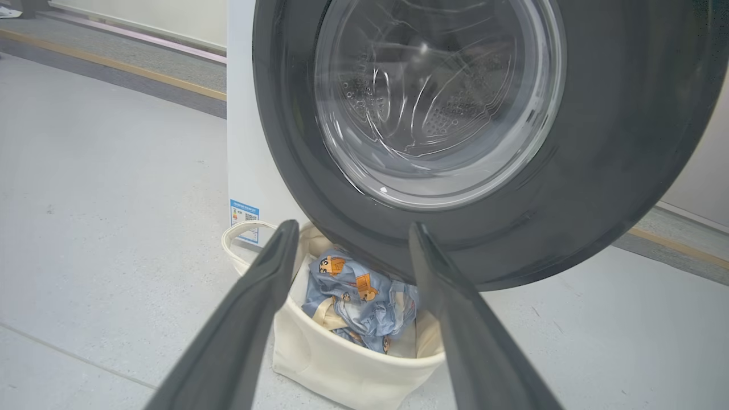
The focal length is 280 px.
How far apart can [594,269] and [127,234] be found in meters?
1.497

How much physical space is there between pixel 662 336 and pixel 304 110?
1.253m

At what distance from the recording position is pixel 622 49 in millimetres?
306

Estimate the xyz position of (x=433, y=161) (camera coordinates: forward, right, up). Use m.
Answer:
(0.497, 0.123, 0.066)

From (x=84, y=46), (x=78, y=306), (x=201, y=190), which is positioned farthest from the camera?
(x=84, y=46)

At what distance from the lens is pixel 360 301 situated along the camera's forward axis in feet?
1.502

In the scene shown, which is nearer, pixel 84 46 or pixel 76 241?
pixel 76 241

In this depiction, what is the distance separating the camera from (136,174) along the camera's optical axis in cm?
85.5

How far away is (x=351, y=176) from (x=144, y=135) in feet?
3.253

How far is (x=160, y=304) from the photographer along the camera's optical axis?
1.826 feet

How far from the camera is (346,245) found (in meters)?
0.460

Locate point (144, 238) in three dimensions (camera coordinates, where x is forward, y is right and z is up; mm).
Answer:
(677, -539, -98)

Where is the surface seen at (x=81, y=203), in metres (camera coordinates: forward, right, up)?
(0.711, -0.749, -0.011)

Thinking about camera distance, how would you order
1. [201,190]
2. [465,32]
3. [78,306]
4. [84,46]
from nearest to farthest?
[465,32]
[78,306]
[201,190]
[84,46]

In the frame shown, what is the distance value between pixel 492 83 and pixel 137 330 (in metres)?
0.745

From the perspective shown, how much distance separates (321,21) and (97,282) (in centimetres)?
67.3

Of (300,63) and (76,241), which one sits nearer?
(300,63)

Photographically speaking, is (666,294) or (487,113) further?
(666,294)

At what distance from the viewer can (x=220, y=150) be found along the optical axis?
3.471 ft

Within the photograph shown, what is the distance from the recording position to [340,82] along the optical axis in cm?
45.9

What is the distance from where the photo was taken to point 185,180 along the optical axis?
891 mm

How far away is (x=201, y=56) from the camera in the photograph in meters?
1.141

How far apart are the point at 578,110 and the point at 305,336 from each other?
0.475 m
